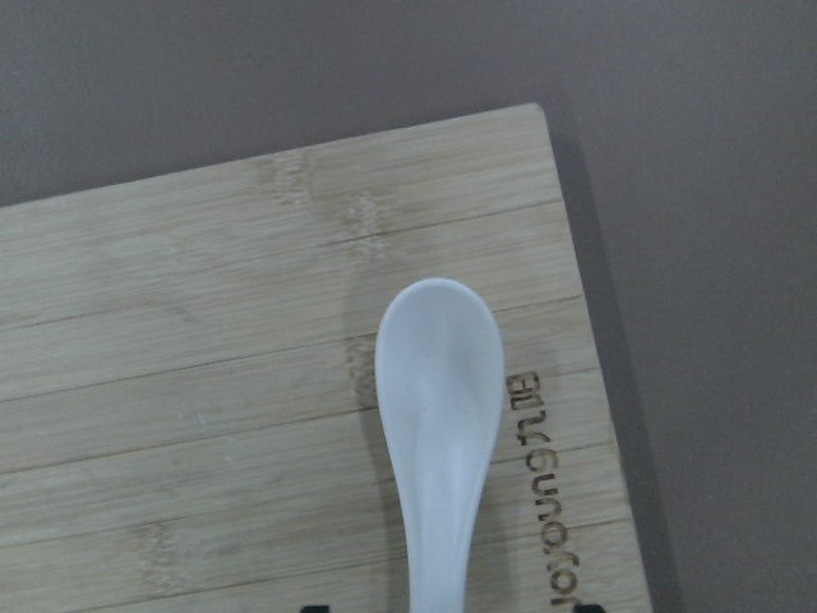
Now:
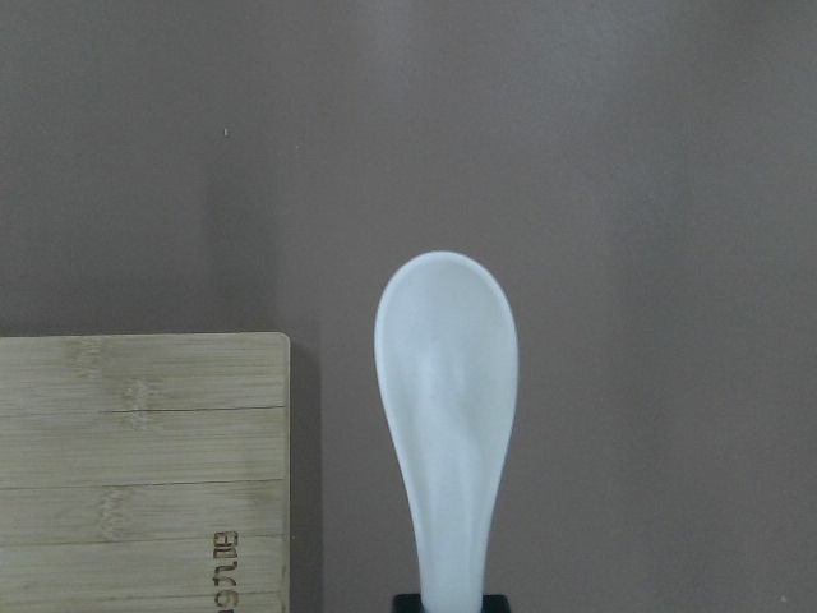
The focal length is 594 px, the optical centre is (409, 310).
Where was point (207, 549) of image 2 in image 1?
[502, 400]
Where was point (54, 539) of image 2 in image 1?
[298, 415]
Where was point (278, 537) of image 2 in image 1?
[593, 371]
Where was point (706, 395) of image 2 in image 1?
out of view
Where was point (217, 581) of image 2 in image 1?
[524, 439]
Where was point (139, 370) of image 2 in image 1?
[358, 184]
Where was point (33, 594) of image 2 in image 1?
[287, 488]
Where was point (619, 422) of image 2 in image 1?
out of view
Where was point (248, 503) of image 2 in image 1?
[542, 333]
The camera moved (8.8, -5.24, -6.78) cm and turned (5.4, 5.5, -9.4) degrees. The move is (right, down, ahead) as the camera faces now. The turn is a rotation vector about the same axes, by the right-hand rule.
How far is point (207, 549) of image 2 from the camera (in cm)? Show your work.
In image 1: (502, 400)
Lens distortion: small
With the camera's turn undone = (502, 400) rotated by (-5.4, -5.5, 9.4) degrees = (425, 467)
Shift in x = 425 - 207 = 218 px
Pixels from centre = 425 - 409 = 16 px
Depth = (focal length * move right - pixels from centre * move ahead) / shift = (594 * 8.8 - 16 * (-6.78)) / 218 = (5227.2 - (-108.48)) / 218 = 5335.68 / 218 = 24.5 cm
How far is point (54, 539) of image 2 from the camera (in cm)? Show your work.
In image 1: (298, 415)
Lens distortion: small
With the camera's turn undone = (298, 415) rotated by (-5.4, -5.5, 9.4) degrees = (214, 452)
Shift in x = 214 - 54 = 160 px
Pixels from centre = 214 - 409 = -195 px
Depth = (focal length * move right - pixels from centre * move ahead) / shift = (594 * 8.8 - (-195) * (-6.78)) / 160 = (5227.2 - 1322.1) / 160 = 3905.1 / 160 = 24.4 cm
